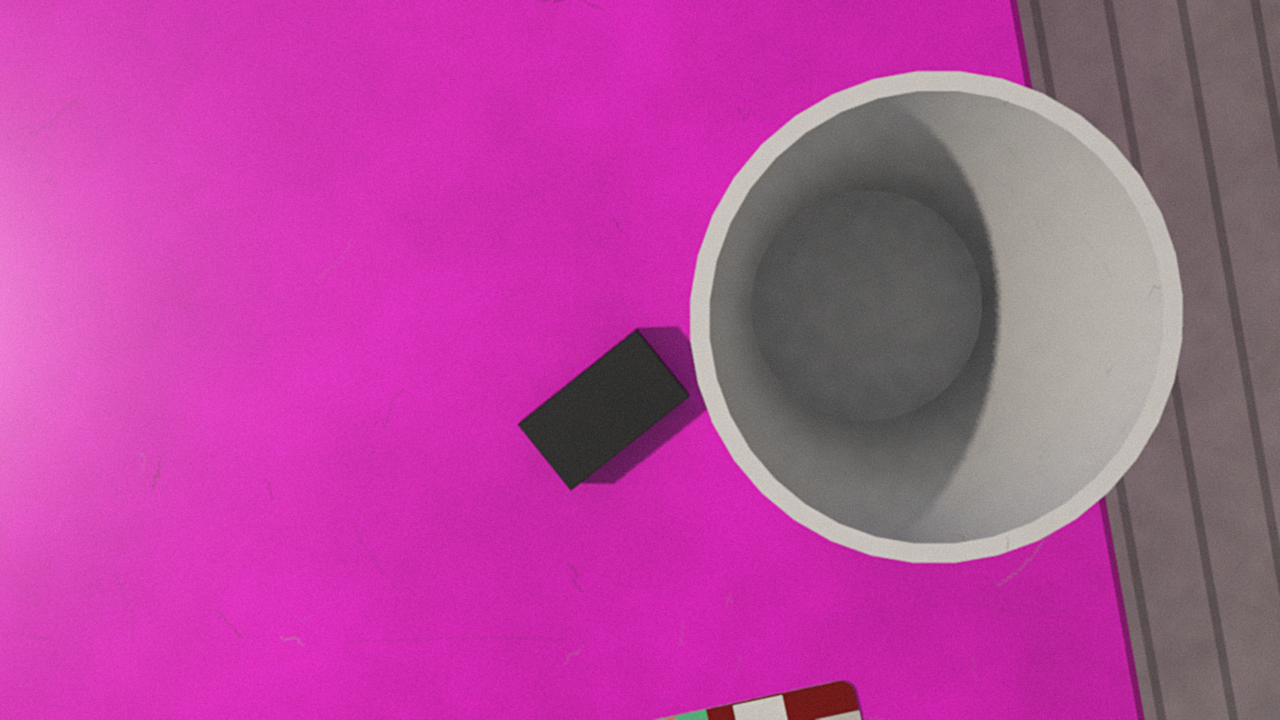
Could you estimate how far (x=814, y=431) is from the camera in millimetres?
322

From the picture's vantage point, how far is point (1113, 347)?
277 millimetres

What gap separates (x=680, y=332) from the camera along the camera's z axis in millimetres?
349

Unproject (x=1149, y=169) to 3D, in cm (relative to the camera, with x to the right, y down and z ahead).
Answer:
(30.3, -11.3, 98.8)

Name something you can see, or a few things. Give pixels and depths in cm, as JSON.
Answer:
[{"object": "cup", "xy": [936, 316], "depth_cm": 34.5}]

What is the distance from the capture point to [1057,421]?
288 mm

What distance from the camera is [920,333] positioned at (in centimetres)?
34.5

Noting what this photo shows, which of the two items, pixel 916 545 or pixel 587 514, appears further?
pixel 587 514

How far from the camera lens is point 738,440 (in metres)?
0.26

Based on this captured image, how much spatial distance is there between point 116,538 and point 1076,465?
20.1 centimetres

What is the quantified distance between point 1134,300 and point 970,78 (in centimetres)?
4.6

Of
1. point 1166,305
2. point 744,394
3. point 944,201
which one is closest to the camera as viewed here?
point 1166,305

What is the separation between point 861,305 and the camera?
345mm

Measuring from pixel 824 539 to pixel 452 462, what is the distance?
0.264ft

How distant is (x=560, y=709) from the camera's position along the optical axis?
1.162ft

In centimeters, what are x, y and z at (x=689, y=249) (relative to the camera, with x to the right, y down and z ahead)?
(1.0, -2.3, 34.8)

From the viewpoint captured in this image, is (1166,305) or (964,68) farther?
(964,68)

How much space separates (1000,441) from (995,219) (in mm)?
45
